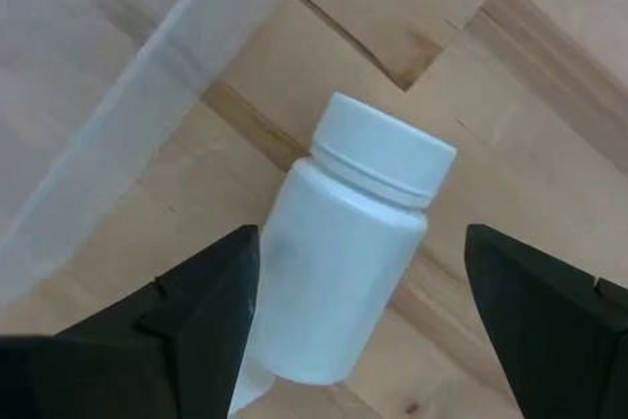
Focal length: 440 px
Q: how far is the white cap at (385, 156) off the gripper line vertically in the hand cam
A: You need 2.3 centimeters up.
Q: Is the fingertip distance to the bottle at (343, 230) shorter than 2.1 centimeters? (yes/no)
A: yes
Q: How far left or right of the fingertips is the white cap at (385, 156)?
A: Roughly 0.2 centimeters right.
